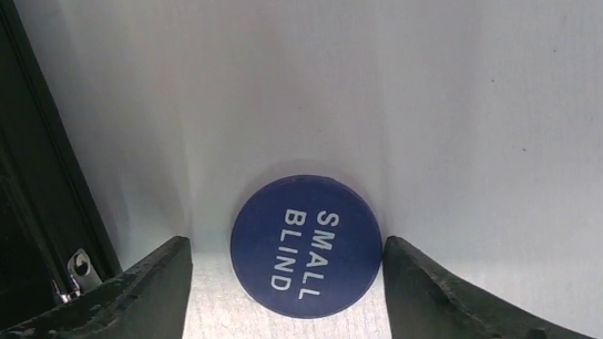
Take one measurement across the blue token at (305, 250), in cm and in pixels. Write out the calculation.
Real size: about 4.7 cm
Endpoints: (305, 175), (305, 318)
Size in the image = 318 - 175 = 143 px
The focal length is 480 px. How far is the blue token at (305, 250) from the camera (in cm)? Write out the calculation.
Distance = focal length * real size / size in the image = 480 * 4.7 / 143 = 15.8 cm
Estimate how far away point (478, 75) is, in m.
0.135
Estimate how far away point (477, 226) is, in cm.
14.7
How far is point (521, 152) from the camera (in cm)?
14.0
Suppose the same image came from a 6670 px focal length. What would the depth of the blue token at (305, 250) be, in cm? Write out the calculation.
Distance = focal length * real size / size in the image = 6670 * 4.7 / 143 = 219.2 cm
